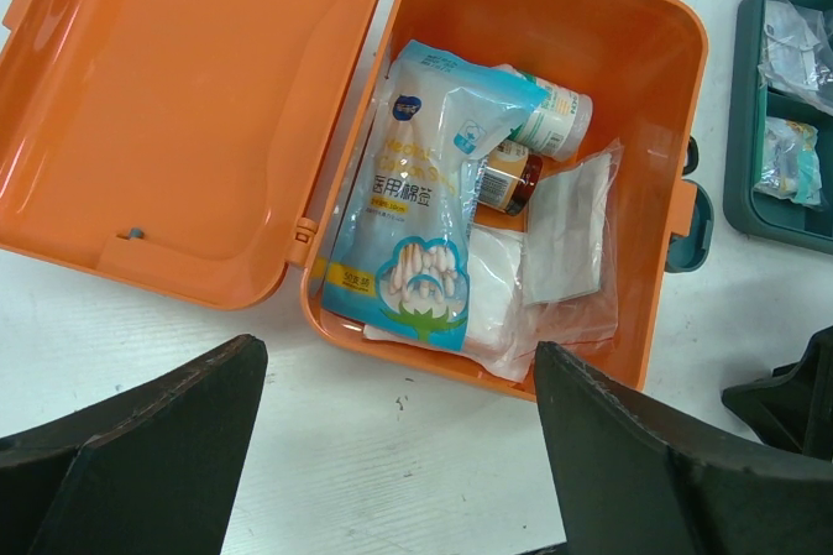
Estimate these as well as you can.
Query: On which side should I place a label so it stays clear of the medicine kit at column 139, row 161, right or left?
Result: right
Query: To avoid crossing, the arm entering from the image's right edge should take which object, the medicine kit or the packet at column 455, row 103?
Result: the packet
